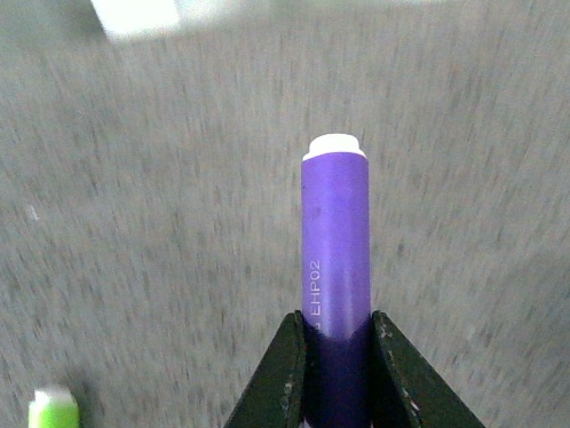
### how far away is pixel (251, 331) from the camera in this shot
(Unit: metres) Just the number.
0.177

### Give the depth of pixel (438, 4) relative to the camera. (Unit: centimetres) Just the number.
26.4

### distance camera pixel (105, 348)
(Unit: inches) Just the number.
6.9

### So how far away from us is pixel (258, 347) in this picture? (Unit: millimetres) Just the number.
174

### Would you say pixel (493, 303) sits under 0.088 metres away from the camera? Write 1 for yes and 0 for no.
0

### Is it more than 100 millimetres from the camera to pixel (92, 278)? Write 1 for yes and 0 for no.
1

